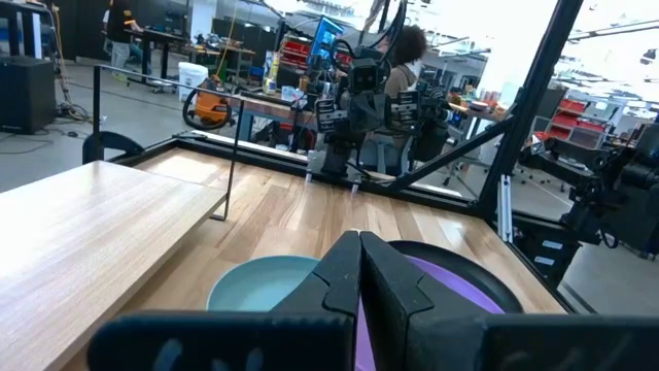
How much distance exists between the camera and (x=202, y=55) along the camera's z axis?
4601 mm

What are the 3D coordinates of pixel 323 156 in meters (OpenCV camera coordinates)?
(-0.018, -0.076, 0.791)

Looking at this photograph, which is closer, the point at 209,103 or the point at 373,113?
the point at 373,113

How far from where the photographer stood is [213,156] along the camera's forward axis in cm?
76.5

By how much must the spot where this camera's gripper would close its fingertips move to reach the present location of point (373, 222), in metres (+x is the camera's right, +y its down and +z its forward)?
(0.068, 0.044, 0.514)

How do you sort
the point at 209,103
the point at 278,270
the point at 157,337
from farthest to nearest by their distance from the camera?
the point at 209,103
the point at 278,270
the point at 157,337

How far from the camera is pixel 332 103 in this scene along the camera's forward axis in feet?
1.931

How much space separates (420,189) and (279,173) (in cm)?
34.7

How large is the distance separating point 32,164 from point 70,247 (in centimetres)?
272.8

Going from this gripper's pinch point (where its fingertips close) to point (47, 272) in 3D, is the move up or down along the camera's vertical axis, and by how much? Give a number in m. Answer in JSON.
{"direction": "down", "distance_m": 0.050}

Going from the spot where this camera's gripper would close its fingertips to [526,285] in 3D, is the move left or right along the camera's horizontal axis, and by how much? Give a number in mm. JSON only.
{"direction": "right", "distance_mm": 301}

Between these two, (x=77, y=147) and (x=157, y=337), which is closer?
(x=157, y=337)

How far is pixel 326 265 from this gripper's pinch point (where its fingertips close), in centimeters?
3.3

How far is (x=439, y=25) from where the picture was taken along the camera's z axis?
4.298 metres

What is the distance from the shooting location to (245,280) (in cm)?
37.9

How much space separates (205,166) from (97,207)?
328 millimetres

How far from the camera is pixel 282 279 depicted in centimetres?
40.4

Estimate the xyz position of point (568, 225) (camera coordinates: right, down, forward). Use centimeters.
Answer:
(58.8, 9.1, 81.8)

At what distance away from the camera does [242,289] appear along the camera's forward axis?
369 mm

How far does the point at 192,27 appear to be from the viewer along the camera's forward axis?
4529mm

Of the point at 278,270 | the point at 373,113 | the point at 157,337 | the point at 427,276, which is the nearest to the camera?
the point at 157,337

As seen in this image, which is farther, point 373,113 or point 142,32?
point 142,32

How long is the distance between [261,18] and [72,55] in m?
2.609

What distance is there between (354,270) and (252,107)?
176.0 centimetres

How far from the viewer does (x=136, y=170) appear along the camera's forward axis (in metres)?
0.487

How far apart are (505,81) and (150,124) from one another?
4351mm

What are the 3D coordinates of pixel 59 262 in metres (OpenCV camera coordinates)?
(-0.235, 0.064, 0.284)
